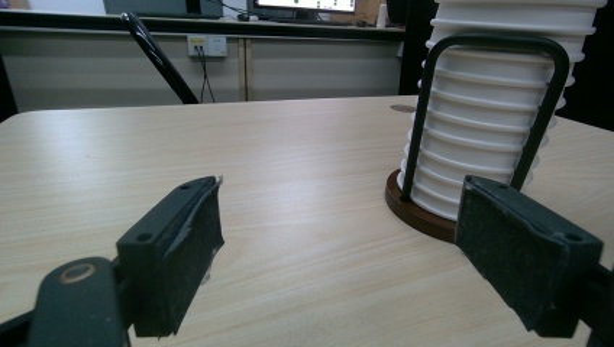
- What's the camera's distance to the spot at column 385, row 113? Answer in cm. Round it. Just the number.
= 49
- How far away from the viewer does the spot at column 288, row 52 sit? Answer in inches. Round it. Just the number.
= 63
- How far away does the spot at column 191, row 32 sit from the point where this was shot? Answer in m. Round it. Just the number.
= 1.35
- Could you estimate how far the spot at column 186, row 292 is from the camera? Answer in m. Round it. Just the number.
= 0.07
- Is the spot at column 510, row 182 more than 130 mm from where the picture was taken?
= yep
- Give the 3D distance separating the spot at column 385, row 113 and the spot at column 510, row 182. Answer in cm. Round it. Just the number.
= 32
